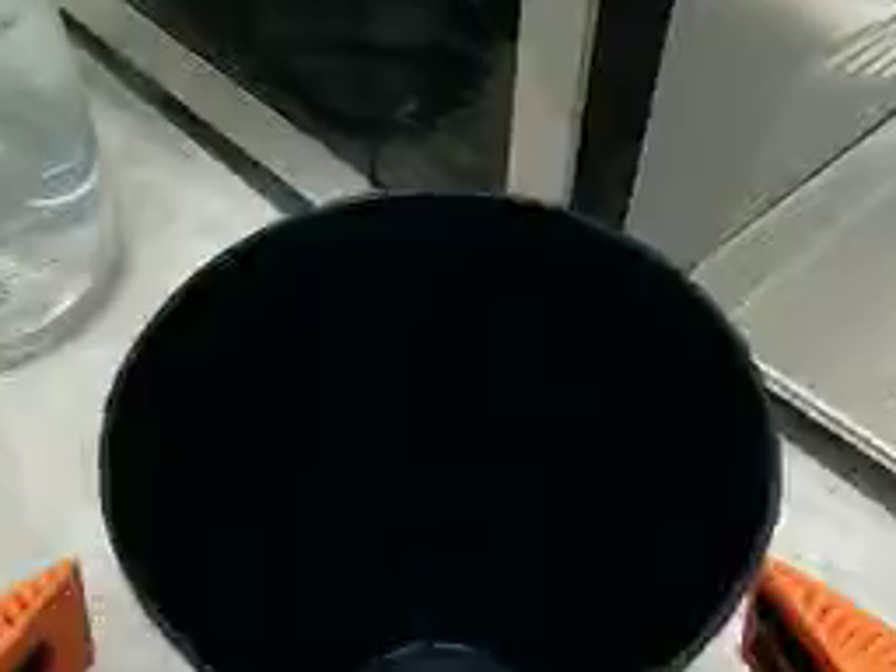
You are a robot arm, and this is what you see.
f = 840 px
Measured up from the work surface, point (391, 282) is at 15.0 cm.
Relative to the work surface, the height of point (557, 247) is 16.0 cm.
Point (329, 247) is 16.0 cm above the work surface.
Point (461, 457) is 10.0 cm above the work surface.
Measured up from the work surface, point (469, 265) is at 15.3 cm.
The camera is 25.6 cm above the work surface.
